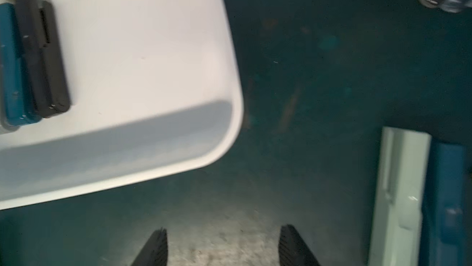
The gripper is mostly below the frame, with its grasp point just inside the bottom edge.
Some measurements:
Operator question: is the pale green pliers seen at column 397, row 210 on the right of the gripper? Yes
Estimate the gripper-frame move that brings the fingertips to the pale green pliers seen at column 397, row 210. Right: 163 millimeters, then down: 84 millimeters, then forward: 100 millimeters
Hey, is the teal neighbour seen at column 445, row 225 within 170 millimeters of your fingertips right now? No
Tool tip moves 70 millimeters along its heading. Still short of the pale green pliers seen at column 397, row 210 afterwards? Yes
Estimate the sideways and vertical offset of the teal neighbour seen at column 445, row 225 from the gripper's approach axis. Right: 200 millimeters, then down: 89 millimeters
